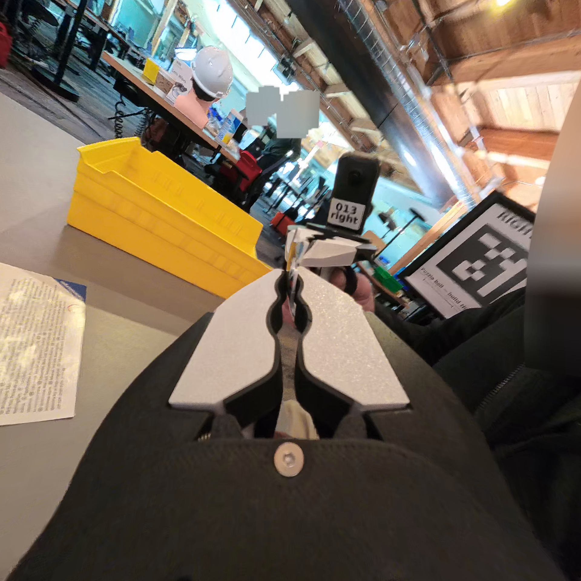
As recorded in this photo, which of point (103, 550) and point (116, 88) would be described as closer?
point (103, 550)

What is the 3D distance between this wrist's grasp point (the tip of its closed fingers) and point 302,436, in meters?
0.274

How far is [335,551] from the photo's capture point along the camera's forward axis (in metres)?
0.038

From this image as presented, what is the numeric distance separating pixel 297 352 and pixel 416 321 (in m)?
0.705

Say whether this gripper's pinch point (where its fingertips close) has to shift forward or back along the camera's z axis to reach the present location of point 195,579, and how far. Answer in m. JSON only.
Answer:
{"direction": "back", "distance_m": 0.107}

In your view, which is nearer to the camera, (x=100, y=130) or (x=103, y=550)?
(x=103, y=550)

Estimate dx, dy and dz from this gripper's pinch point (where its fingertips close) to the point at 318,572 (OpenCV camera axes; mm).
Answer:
(4, 53, -106)

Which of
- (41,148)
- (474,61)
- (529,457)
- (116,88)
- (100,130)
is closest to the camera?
(529,457)

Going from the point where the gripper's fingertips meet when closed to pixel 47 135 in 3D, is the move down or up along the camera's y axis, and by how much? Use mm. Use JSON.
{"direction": "up", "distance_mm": 276}

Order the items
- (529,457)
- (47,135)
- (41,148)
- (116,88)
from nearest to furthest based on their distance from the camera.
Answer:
(529,457) < (41,148) < (47,135) < (116,88)

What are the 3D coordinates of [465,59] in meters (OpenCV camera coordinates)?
(2.298, -3.034, 3.205)

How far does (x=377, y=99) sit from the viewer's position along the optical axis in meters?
3.807

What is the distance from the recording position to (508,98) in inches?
128.21

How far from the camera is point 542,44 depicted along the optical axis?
8.078ft

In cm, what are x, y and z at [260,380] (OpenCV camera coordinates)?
(-0.8, 2.5, 6.8)

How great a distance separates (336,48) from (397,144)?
1.772 m

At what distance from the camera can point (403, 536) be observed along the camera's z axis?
0.040 m

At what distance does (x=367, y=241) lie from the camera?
25.2 centimetres

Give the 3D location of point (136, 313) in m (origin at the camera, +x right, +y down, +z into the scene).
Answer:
(-0.185, 0.027, 0.293)

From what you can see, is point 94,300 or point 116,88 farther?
point 116,88

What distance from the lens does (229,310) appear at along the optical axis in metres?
0.095

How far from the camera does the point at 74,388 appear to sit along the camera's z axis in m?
0.199

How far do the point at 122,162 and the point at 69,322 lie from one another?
0.313 meters

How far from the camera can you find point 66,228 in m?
0.317

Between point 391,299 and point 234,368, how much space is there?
9.447ft

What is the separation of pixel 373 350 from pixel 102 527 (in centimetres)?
7.2

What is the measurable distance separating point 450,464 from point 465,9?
15.163ft
